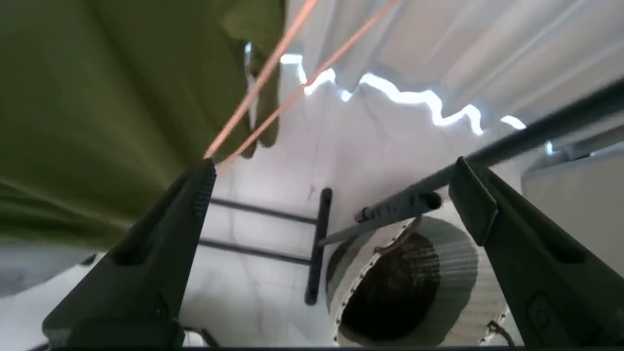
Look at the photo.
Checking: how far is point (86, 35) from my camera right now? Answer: ~23.1 cm
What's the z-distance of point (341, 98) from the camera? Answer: ~129.6 cm
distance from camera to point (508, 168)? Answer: ~139.3 cm
